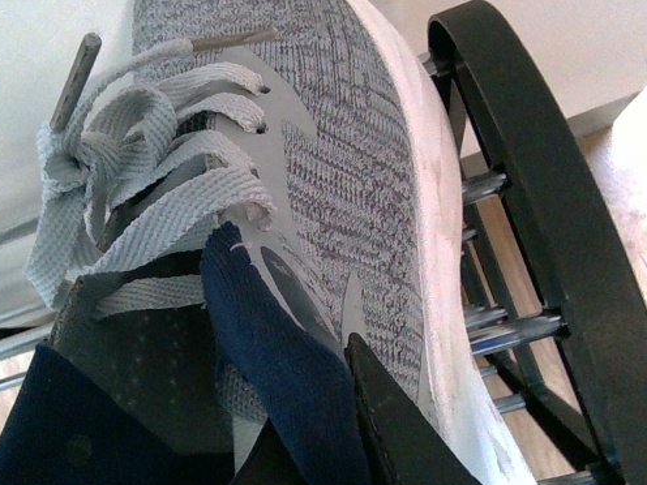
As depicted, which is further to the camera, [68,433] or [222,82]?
[222,82]

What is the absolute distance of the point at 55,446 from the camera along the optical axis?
8.6cm

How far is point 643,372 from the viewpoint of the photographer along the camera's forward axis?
140mm

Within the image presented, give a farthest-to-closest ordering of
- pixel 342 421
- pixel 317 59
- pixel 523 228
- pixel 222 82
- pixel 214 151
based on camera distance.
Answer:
1. pixel 523 228
2. pixel 317 59
3. pixel 222 82
4. pixel 214 151
5. pixel 342 421

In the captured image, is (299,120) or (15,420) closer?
(15,420)

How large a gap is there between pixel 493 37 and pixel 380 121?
51mm

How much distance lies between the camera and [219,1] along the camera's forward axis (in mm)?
157

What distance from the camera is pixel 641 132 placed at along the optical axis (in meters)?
0.671

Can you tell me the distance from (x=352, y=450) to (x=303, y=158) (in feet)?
0.233

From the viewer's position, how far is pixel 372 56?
0.493 feet

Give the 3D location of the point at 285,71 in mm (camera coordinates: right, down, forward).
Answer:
(-10, -45, 135)

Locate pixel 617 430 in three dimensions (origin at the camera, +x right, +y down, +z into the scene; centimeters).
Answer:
(7.9, 5.1, 14.5)

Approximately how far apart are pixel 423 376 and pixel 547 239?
0.164ft

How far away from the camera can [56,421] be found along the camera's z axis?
0.286 feet

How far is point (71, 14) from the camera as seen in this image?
19.9cm

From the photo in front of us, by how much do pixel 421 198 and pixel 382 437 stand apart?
0.280 feet

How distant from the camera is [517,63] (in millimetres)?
156

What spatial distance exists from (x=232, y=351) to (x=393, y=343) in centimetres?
5.7

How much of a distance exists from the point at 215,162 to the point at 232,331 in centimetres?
3.6

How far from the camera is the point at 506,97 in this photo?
0.151m

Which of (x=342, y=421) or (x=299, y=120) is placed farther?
(x=299, y=120)

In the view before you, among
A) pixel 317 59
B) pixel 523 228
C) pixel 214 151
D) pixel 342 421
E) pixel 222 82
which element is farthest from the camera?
pixel 523 228

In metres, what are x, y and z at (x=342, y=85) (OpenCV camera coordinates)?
(0.005, -0.043, 0.141)
